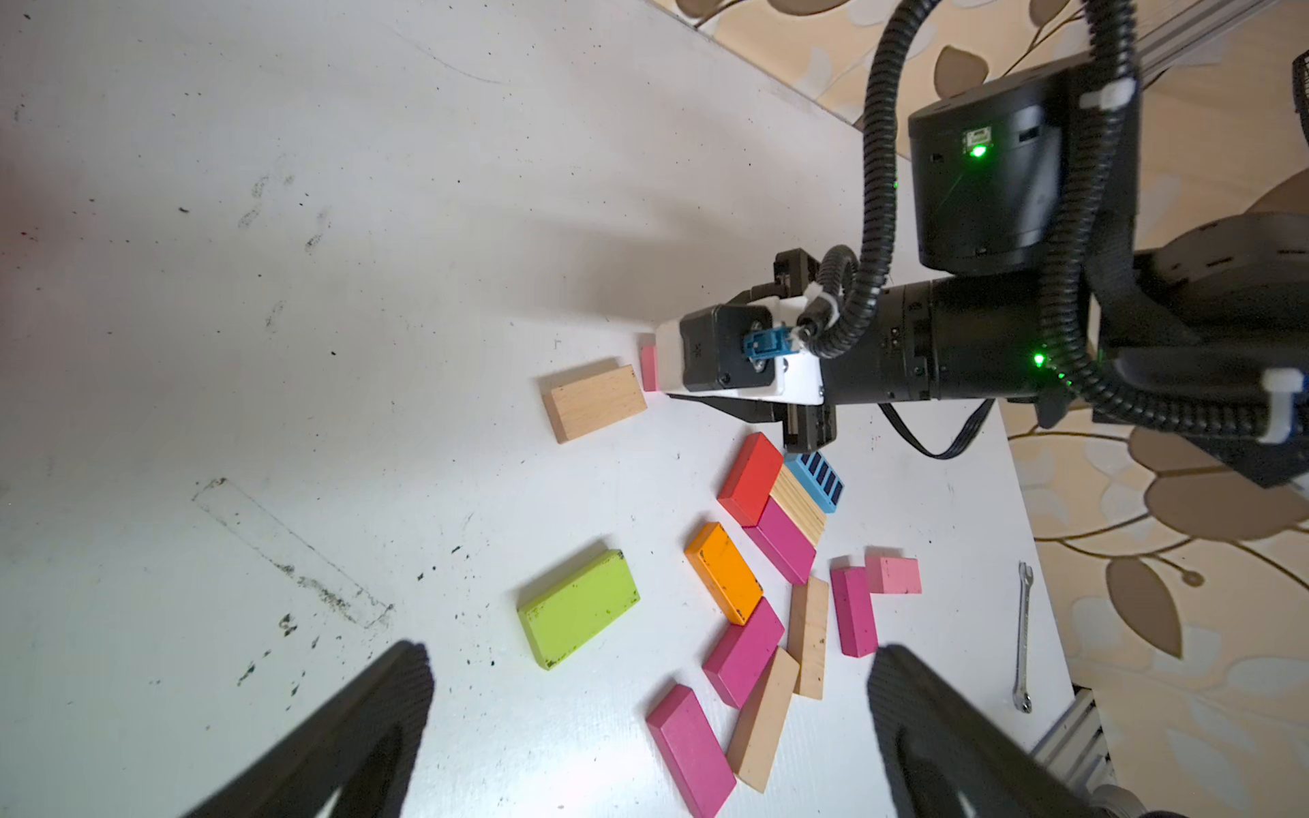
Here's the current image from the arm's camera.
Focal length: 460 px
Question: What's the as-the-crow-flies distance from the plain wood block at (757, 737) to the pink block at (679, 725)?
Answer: 6.2 cm

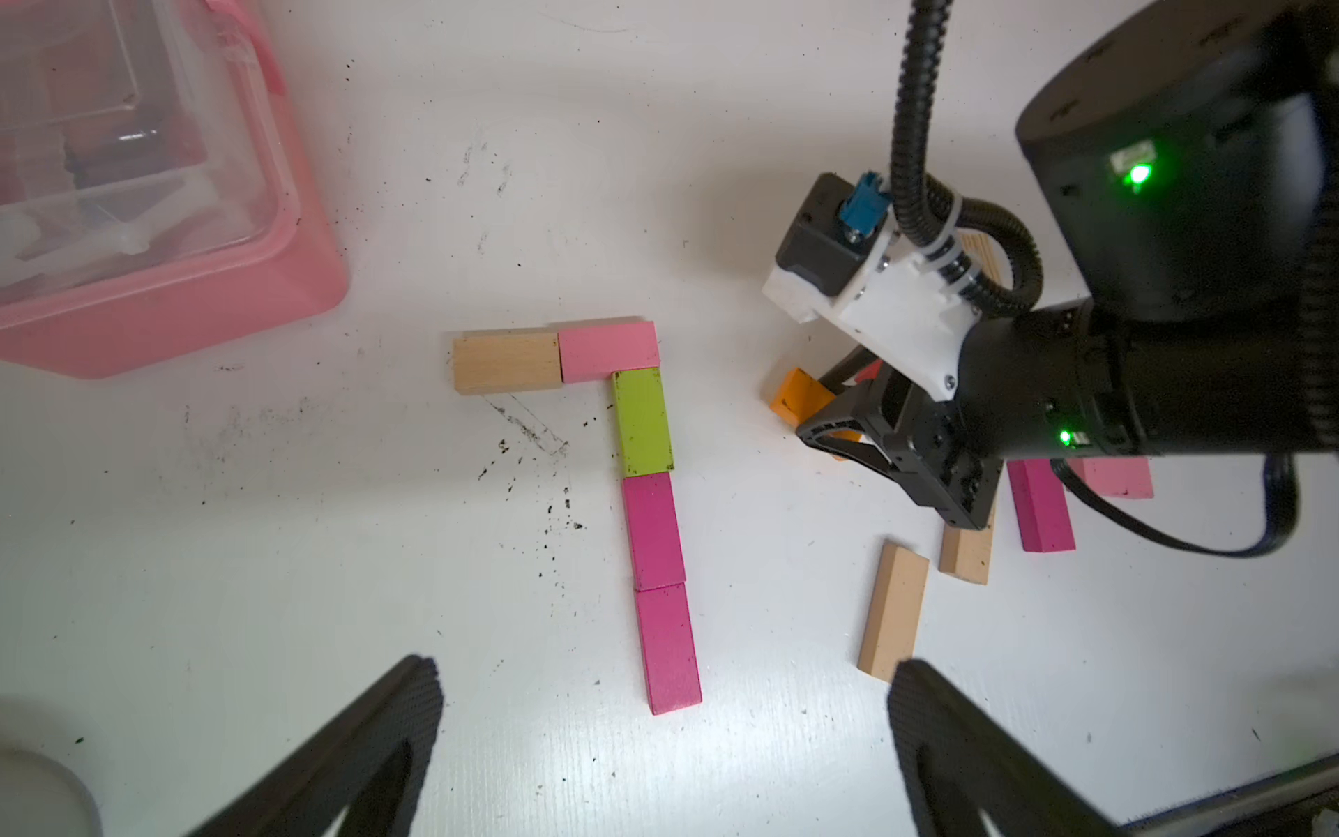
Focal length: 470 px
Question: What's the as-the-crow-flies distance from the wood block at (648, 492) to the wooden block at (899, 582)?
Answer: 16.5 cm

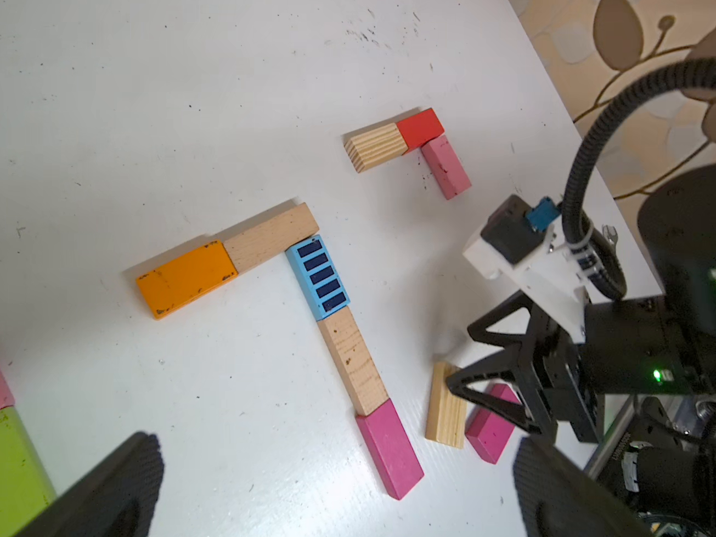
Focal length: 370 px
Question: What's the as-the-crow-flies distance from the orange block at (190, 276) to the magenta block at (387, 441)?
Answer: 18.1 cm

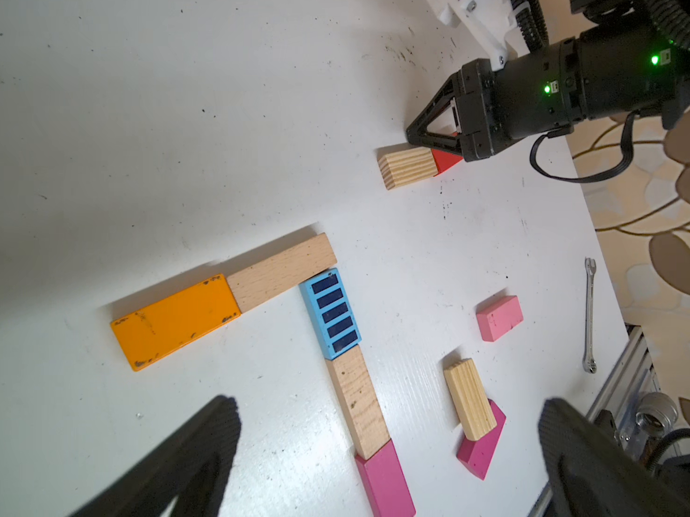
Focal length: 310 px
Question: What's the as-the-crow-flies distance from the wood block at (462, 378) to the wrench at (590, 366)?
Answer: 27.0 cm

